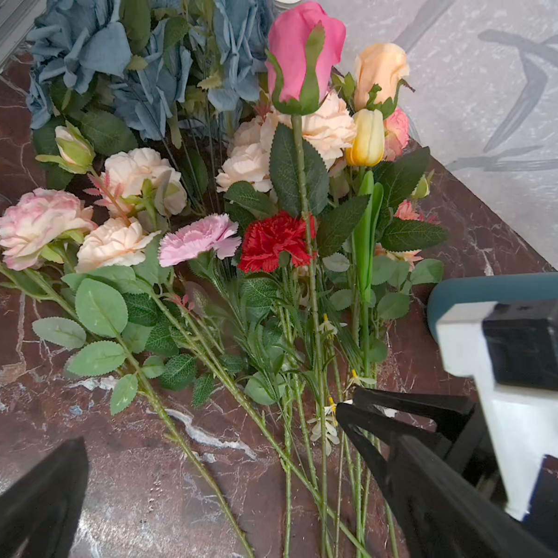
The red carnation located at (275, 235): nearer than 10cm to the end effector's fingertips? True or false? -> False
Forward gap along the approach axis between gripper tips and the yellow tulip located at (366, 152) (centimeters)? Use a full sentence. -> The approach-axis offset between the TCP and the yellow tulip located at (366, 152) is 21.9cm.
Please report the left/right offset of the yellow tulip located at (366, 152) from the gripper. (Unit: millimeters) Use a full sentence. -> In the left-right direction, the yellow tulip located at (366, 152) is displaced from the claw by 109mm right.
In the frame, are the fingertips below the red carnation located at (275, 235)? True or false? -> True.
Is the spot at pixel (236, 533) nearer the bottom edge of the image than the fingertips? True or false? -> True.
